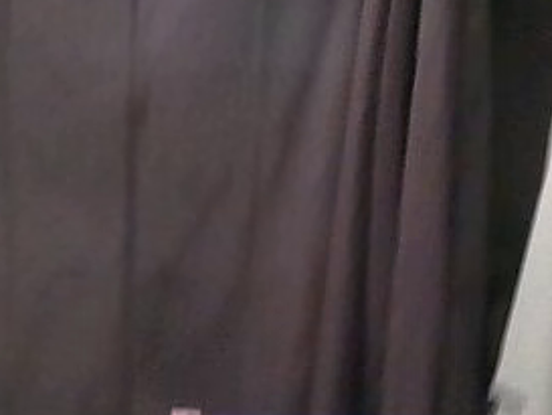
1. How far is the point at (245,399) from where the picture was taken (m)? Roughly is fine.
1.16 m
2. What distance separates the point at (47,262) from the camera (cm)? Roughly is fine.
117 cm
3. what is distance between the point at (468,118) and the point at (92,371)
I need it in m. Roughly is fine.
0.65 m
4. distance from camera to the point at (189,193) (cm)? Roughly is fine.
117 cm
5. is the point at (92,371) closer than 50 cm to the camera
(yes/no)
no
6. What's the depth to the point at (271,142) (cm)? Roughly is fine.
116 cm
